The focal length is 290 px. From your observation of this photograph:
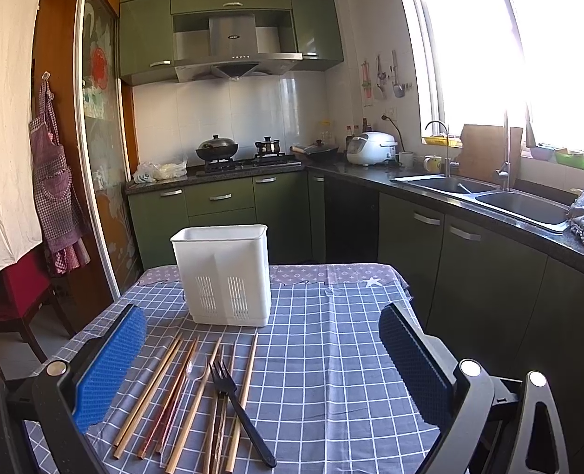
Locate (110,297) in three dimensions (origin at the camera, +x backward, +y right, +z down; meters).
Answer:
(-1.307, -0.977, 0.340)

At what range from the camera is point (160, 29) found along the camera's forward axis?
150.8cm

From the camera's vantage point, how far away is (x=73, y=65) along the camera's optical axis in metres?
0.876

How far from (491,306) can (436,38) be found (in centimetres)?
156.5

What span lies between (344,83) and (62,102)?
6.751 feet

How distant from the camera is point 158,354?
14.70 inches

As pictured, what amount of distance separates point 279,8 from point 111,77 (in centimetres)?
137.0

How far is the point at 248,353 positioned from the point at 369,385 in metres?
0.178

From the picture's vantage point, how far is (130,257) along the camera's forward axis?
5.486 ft

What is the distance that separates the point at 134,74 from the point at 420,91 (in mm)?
1946

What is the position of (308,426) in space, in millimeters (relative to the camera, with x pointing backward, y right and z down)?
(-267, 24, 209)

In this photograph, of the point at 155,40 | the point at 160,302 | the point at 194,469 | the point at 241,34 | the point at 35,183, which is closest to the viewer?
the point at 194,469

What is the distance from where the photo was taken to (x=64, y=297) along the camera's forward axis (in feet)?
4.364

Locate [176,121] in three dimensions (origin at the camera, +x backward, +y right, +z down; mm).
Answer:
(-2104, -945, -967)

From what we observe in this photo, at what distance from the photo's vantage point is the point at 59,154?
97.3 centimetres

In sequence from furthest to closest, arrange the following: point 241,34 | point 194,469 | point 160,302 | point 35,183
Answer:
point 241,34, point 35,183, point 160,302, point 194,469

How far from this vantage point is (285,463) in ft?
0.726

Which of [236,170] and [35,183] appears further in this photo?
[236,170]

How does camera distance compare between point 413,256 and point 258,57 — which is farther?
point 258,57

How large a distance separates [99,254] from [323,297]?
122.2 cm

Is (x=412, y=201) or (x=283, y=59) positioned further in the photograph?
(x=283, y=59)

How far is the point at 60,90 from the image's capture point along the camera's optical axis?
3.026 feet

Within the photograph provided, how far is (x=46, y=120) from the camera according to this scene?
3.036 feet
